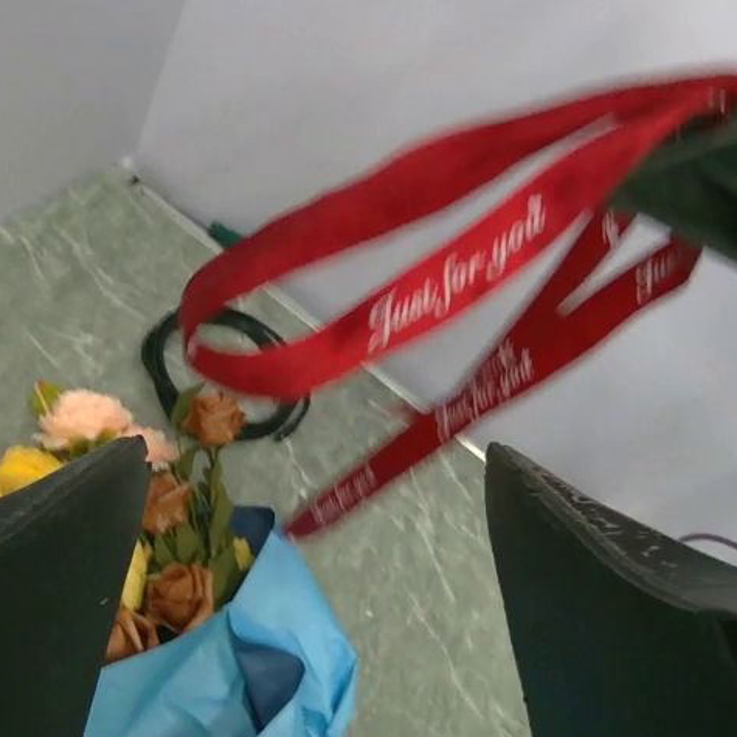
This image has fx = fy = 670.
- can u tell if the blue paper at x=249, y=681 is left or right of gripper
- left
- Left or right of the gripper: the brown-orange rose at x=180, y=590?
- left
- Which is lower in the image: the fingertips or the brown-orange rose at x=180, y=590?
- the brown-orange rose at x=180, y=590
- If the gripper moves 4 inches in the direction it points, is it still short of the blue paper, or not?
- no
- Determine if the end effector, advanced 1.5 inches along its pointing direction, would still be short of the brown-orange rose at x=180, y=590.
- yes
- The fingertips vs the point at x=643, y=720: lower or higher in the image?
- higher
